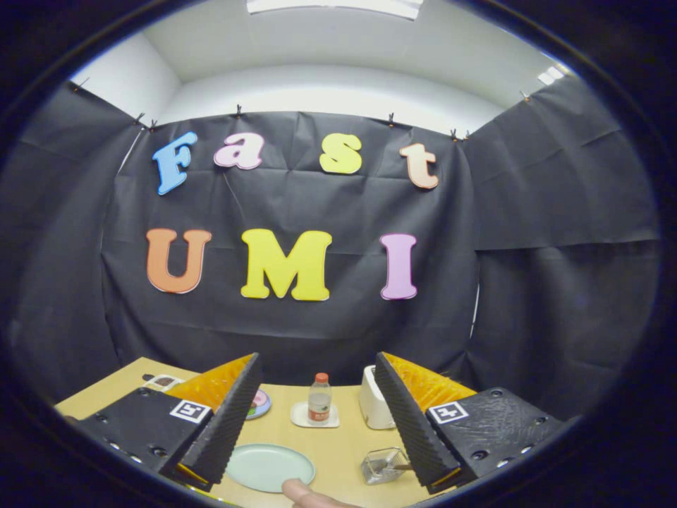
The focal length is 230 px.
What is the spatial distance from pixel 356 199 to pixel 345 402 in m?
0.892

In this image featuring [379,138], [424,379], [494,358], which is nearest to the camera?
[424,379]

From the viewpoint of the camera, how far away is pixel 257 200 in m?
0.853

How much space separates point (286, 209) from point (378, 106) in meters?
0.850

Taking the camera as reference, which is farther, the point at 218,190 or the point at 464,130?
the point at 464,130

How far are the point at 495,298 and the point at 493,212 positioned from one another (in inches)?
16.92

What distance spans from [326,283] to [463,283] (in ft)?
2.053

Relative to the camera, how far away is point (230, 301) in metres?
0.800

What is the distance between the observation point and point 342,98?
94.5cm

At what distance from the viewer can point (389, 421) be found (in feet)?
1.331

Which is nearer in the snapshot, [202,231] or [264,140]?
[202,231]

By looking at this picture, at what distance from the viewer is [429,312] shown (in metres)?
0.909

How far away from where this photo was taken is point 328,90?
3.083ft

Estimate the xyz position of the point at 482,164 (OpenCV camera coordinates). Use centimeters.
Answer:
(72.1, -50.4, 86.5)

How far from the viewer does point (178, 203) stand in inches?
30.93

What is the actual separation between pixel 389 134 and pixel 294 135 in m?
0.468

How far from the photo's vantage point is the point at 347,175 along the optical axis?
930mm

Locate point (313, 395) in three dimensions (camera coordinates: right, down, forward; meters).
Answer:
(-0.053, 0.390, 0.443)

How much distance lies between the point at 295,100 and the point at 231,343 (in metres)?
1.366

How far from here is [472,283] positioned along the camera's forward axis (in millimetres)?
920

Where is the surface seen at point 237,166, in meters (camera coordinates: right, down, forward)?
(-0.431, -0.439, 0.849)

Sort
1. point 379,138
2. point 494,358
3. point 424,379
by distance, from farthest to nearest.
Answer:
point 379,138
point 494,358
point 424,379

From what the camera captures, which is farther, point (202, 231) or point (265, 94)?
point (265, 94)
